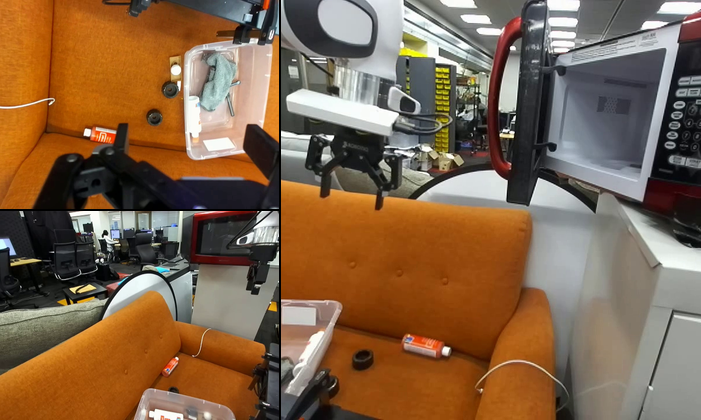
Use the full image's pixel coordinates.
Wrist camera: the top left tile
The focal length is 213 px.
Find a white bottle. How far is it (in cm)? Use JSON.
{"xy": [194, 114], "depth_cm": 77.0}
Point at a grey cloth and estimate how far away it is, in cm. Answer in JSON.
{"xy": [218, 81], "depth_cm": 74.6}
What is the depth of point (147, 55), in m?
0.751
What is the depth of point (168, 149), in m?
0.899
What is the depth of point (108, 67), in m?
0.747
